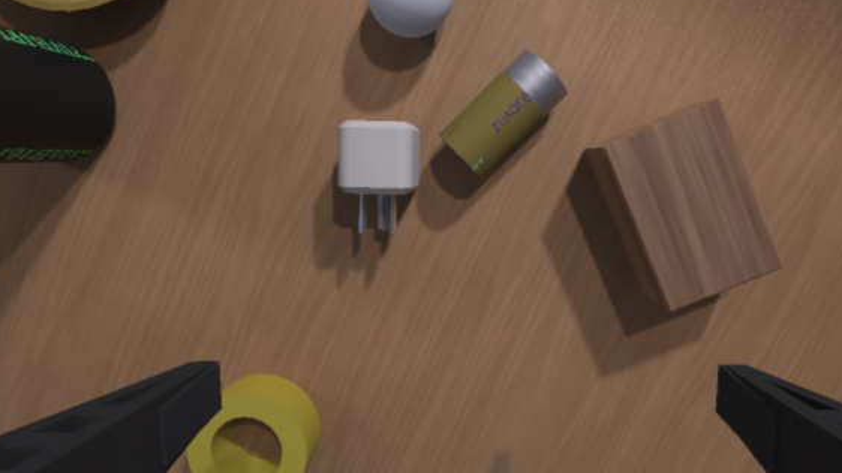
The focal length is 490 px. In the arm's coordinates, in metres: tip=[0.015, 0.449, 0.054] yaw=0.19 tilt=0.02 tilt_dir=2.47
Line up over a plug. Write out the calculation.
Plug: pixel (378, 165)
Where the gripper would land: (473, 254)
Gap right in the picture: about -0.037 m
Gap up in the picture: about 0.042 m
Picture right, in the arm's axes = (cos(yaw), sin(yaw)) = (cos(0.19), sin(0.19)) = (0.982, 0.189)
Picture up, in the arm's axes = (-sin(yaw), cos(yaw)) = (-0.189, 0.982)
Move = gap right * picture right + gap up * picture up = -0.037 * (0.982, 0.189) + 0.042 * (-0.189, 0.982) = (-0.044, 0.034) m
Goal = tip + move = (0.015, 0.449) + (-0.044, 0.034) = (-0.029, 0.483) m
Length of the move = sqrt((-0.044)^2 + 0.034^2) = 0.056 m
Lined up before the move (within 0.02 m)? 0.056 >= 0.02, so no
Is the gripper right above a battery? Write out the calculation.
Battery: pixel (504, 113)
Where the gripper would land: (473, 254)
Gap right in the picture: about 0.012 m
Gap up in the picture: about 0.062 m
Picture right, in the arm's axes = (cos(yaw), sin(yaw)) = (cos(0.19), sin(0.19)) = (0.982, 0.189)
Picture up, in the arm's axes = (-sin(yaw), cos(yaw)) = (-0.189, 0.982)
Move = gap right * picture right + gap up * picture up = 0.012 * (0.982, 0.189) + 0.062 * (-0.189, 0.982) = (0.000, 0.063) m
Goal = tip + move = (0.015, 0.449) + (0.000, 0.063) = (0.015, 0.512) m
Length of the move = sqrt(0.000^2 + 0.063^2) = 0.063 m
Lined up (within 0.02 m)? 0.063 >= 0.02, so no
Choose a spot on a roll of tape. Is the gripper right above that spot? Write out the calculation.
Roll of tape: pixel (267, 406)
Where the gripper would land: (473, 254)
Gap right in the picture: about -0.090 m
Gap up in the picture: about -0.064 m
Picture right, in the arm's axes = (cos(yaw), sin(yaw)) = (cos(0.19), sin(0.19)) = (0.982, 0.189)
Picture up, in the arm's axes = (-sin(yaw), cos(yaw)) = (-0.189, 0.982)
Move = gap right * picture right + gap up * picture up = -0.090 * (0.982, 0.189) + (-0.064) * (-0.189, 0.982) = (-0.076, -0.080) m
Goal = tip + move = (0.015, 0.449) + (-0.076, -0.080) = (-0.061, 0.369) m
Length of the move = sqrt((-0.076)^2 + (-0.080)^2) = 0.110 m
Lined up (within 0.02 m)? 0.110 >= 0.02, so no
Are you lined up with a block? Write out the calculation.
Block: pixel (685, 205)
Where the gripper would land: (473, 254)
Gap right in the picture: about 0.081 m
Gap up in the picture: about 0.026 m
Picture right, in the arm's axes = (cos(yaw), sin(yaw)) = (cos(0.19), sin(0.19)) = (0.982, 0.189)
Picture up, in the arm's axes = (-sin(yaw), cos(yaw)) = (-0.189, 0.982)
Move = gap right * picture right + gap up * picture up = 0.081 * (0.982, 0.189) + 0.026 * (-0.189, 0.982) = (0.075, 0.041) m
Goal = tip + move = (0.015, 0.449) + (0.075, 0.041) = (0.090, 0.490) m
Length of the move = sqrt(0.075^2 + 0.041^2) = 0.085 m
Lined up (within 0.02 m)? 0.085 >= 0.02, so no
